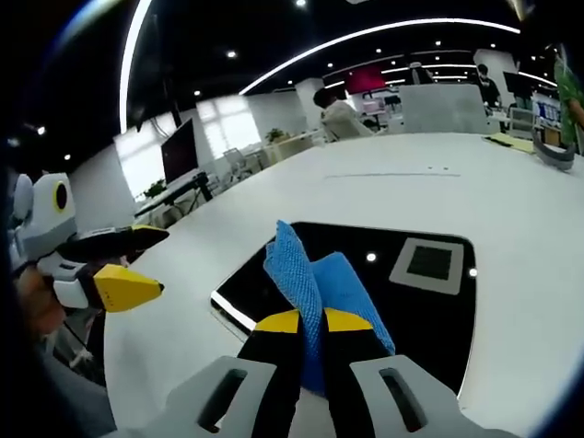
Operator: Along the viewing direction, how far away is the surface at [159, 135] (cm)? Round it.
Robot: Approx. 324cm
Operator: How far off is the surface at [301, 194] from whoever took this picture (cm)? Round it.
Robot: Approx. 39cm
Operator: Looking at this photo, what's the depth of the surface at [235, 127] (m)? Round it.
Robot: Approx. 4.50m
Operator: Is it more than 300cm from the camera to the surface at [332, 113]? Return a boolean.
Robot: False
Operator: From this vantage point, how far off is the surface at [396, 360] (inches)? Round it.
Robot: Approx. 2in
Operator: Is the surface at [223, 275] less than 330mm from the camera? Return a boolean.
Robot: True
